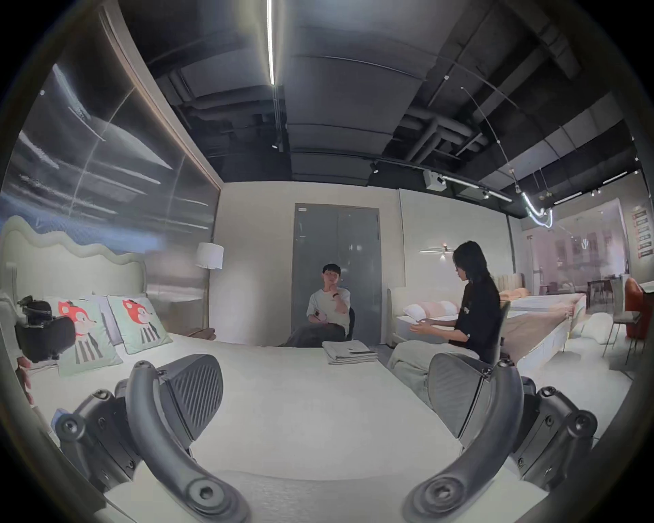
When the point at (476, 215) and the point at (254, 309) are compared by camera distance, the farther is the point at (476, 215).
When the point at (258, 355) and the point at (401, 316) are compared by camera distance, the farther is the point at (401, 316).
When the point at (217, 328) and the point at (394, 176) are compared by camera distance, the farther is the point at (394, 176).
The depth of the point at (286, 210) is 3.09 metres.
